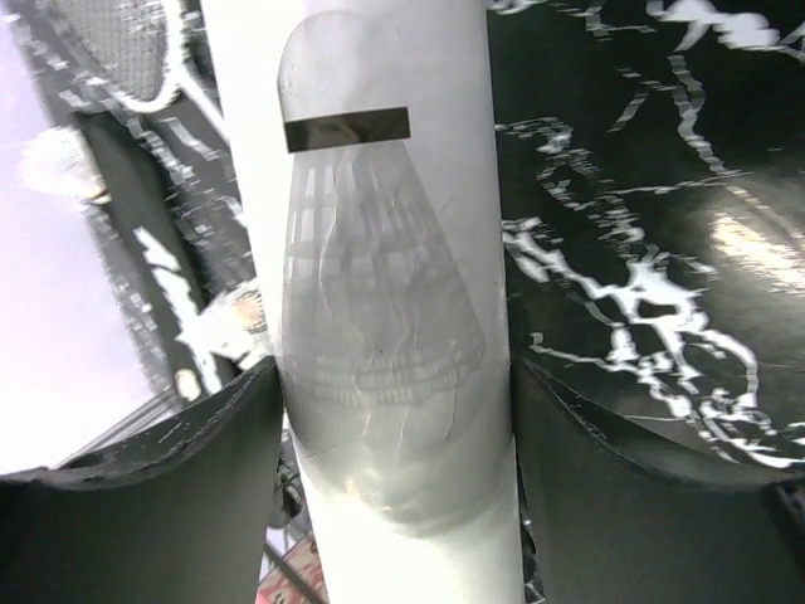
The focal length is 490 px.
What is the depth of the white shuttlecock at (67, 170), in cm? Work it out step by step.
True span ~ 6.6 cm
Edge pixels: (62, 195), (76, 129)
Span in pixels = sqrt((76 - 62)**2 + (195 - 129)**2) = 67 px
Distance from the camera = focal length * true span / span in pixels = 490 * 6.6 / 67 = 48.3 cm
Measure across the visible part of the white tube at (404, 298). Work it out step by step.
True span ~ 6.0 cm
Edge pixels: (266, 309), (504, 291)
Span in pixels = sqrt((504 - 266)**2 + (309 - 291)**2) = 239 px
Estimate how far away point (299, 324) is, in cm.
11.5
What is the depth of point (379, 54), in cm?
9.5
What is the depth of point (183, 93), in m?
0.346
